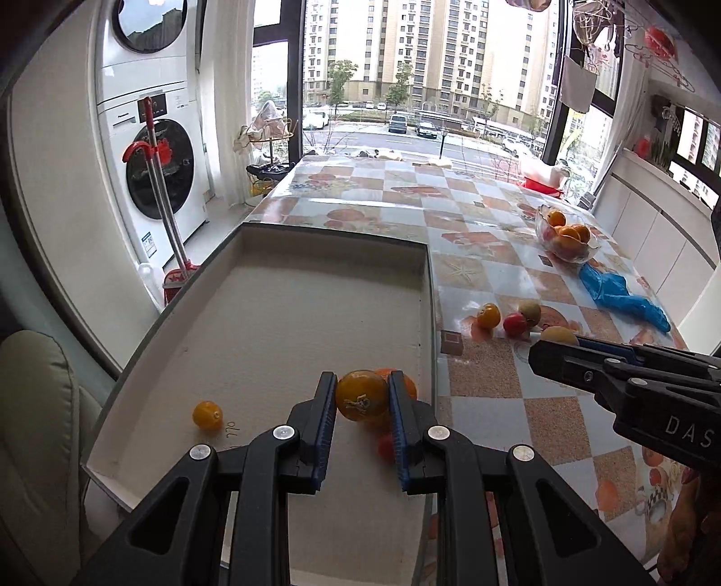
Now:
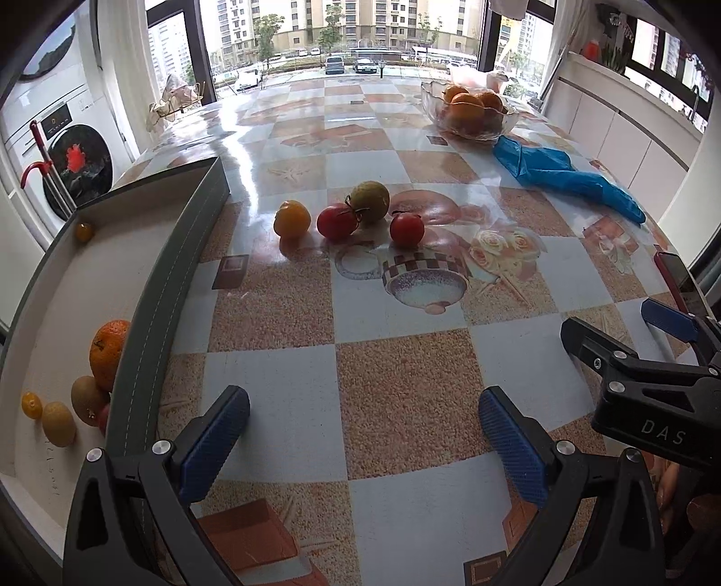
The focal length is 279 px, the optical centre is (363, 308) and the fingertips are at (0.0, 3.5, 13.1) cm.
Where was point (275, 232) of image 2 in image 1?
[476, 322]
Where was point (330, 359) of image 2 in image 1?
[522, 406]
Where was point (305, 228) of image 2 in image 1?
[497, 324]
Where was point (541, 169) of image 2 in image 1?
[610, 294]
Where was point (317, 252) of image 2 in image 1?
[503, 342]
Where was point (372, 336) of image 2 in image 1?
[538, 396]
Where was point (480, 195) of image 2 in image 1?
[576, 314]
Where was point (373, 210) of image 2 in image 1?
[534, 321]
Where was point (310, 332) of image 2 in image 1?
[510, 390]
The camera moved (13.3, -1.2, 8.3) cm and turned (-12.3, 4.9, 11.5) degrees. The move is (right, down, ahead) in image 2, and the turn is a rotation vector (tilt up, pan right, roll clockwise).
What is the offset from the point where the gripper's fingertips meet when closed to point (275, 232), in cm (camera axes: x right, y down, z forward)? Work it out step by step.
Same point in image 1: (476, 322)
Lens distortion: too large to triangulate
Depth by eye: about 15.8 cm
Right of the camera: about -5.3 cm
Down from the camera: about -4.6 cm
Offset = (right, down, depth) - fingertips = (-5.3, -4.6, 15.8) - (0.0, 3.5, 13.1) = (-5.3, -8.1, 2.7) cm
Between the fingers? no
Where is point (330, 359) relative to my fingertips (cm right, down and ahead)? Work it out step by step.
Same point in image 1: (522, 406)
Lens distortion: too large to triangulate
Depth by eye: about 12.4 cm
Right of the camera = (x - centre x) * depth / focal length = (330 - 363) * 12.4 / 279 = -1.5 cm
Down from the camera = (y - centre y) * depth / focal length = (359 - 308) * 12.4 / 279 = 2.3 cm
Offset = (right, down, depth) - fingertips = (-1.5, 2.3, 12.4) - (0.0, 3.5, 13.1) = (-1.5, -1.2, -0.7) cm
Between the fingers? maybe
